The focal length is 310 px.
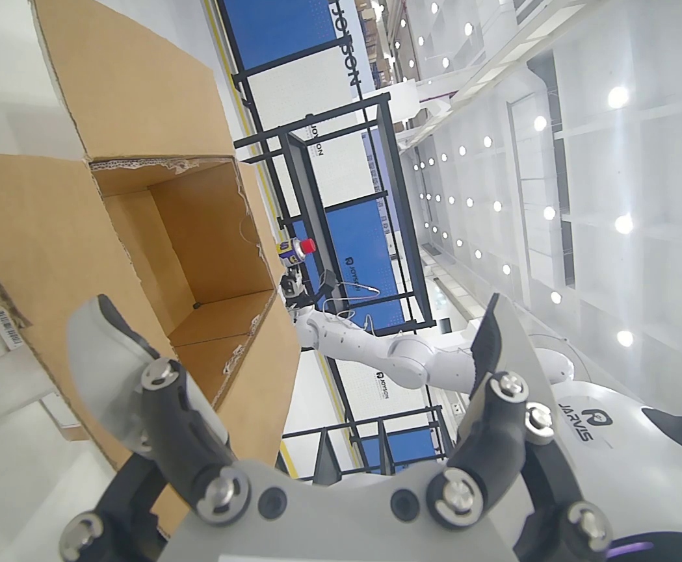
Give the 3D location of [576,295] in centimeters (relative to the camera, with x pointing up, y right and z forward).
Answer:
(-21.4, 354.8, 457.5)

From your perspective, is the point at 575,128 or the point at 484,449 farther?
the point at 575,128

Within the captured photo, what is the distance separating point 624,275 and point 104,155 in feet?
17.371

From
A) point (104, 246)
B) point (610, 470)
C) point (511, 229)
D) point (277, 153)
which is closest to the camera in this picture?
point (104, 246)

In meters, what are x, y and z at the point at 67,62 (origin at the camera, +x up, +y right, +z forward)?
(0.146, -0.182, 0.191)

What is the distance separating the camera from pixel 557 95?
415.7 cm

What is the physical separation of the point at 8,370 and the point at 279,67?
3.360 m

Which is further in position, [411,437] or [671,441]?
[411,437]

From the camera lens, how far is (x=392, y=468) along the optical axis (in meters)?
1.693

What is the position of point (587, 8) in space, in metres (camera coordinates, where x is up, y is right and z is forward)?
(3.264, 2.944, 3.402)

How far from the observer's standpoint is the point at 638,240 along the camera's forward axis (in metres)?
3.623

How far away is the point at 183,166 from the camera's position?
0.352 metres

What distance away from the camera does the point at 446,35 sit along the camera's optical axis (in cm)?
510.4

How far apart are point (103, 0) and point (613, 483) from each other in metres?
2.393

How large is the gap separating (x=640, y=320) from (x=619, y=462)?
16.233 feet

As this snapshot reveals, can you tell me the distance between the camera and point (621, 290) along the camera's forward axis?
393.9cm

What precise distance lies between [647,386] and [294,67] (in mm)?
5697

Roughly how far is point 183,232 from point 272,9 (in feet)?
10.595

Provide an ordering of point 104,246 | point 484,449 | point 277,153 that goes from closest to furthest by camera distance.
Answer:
point 484,449, point 104,246, point 277,153

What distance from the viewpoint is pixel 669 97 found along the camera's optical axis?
2.965 m

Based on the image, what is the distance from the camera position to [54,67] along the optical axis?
0.181m

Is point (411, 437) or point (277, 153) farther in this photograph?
point (411, 437)

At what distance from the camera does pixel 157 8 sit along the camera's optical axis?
6.082 feet
